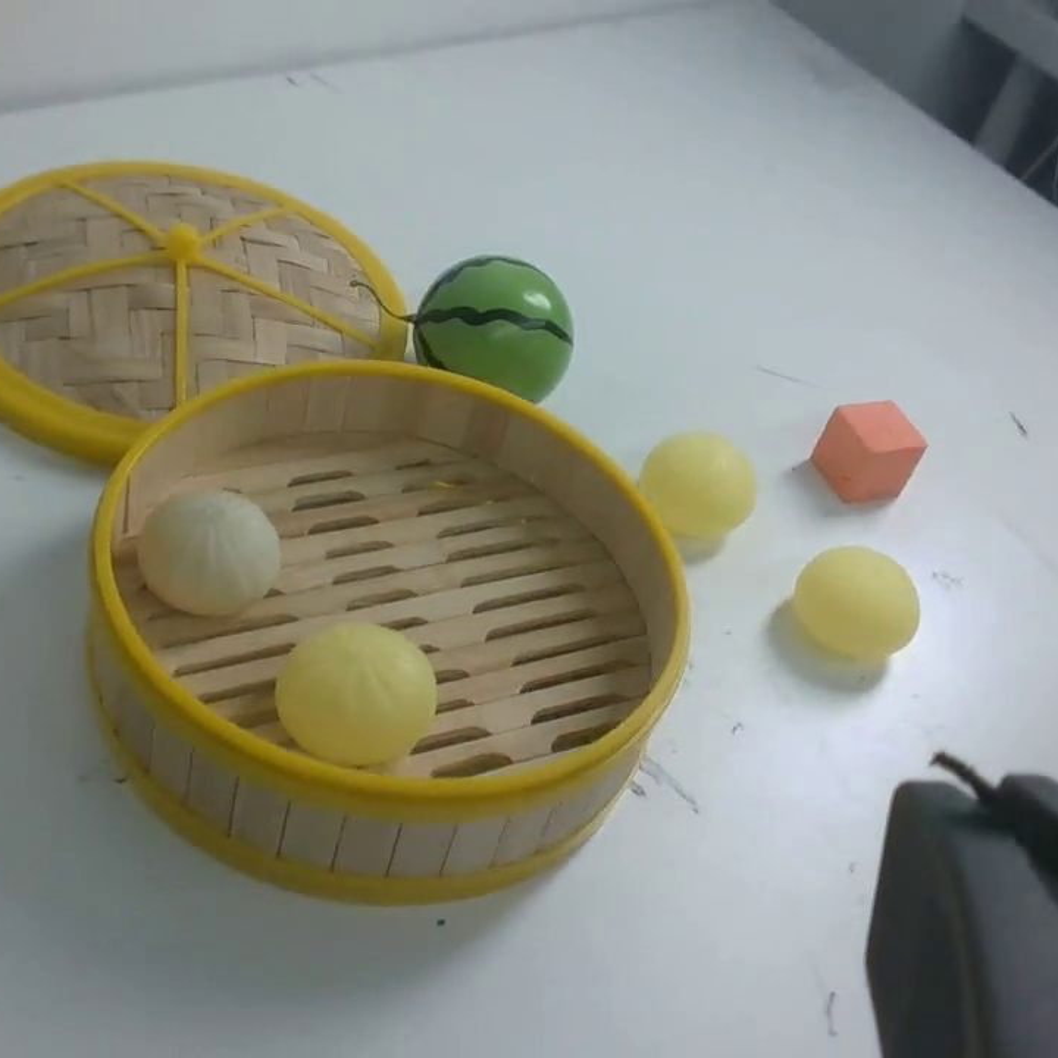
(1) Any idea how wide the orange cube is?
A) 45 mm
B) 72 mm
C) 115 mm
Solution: A
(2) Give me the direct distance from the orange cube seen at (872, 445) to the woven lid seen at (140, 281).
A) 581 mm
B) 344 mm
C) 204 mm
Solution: B
